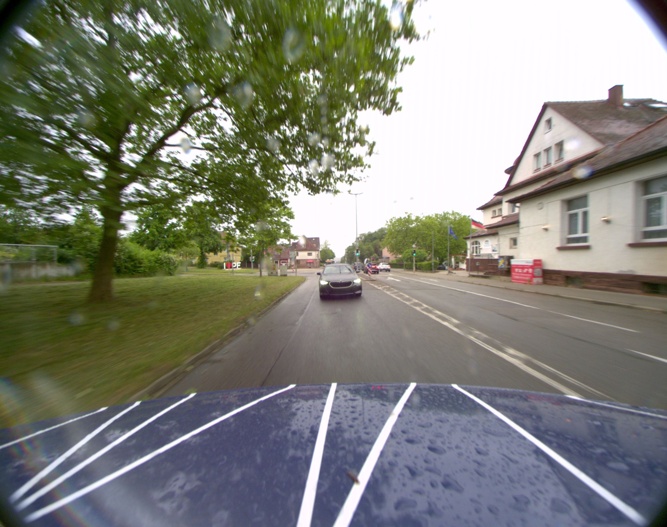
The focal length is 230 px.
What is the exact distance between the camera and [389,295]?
10.7 metres

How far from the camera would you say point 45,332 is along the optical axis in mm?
4955

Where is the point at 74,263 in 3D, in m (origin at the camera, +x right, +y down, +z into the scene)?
(-16.38, -0.15, 14.74)

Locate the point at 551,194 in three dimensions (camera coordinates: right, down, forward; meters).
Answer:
(11.73, -3.86, 12.68)

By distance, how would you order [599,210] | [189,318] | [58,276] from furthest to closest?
1. [58,276]
2. [599,210]
3. [189,318]

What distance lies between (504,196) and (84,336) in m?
30.0

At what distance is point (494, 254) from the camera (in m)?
26.1

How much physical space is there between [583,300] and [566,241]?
4763 millimetres

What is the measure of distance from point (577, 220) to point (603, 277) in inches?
128

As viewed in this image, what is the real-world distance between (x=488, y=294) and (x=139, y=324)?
1300cm

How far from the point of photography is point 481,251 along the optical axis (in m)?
28.3

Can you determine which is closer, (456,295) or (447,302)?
(447,302)

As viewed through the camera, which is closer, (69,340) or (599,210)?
(69,340)

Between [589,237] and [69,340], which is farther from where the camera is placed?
[589,237]

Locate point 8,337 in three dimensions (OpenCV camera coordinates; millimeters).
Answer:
(-6311, 1389, 4528)

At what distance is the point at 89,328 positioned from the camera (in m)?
5.43

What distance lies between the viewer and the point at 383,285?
49.2ft

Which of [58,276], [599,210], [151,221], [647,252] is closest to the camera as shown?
[647,252]

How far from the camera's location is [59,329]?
5.14 m

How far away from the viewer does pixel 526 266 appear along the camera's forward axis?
13745 millimetres

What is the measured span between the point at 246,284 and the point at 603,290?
18.2 m

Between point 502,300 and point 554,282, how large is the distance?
6.24m

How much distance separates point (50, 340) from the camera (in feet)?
14.9
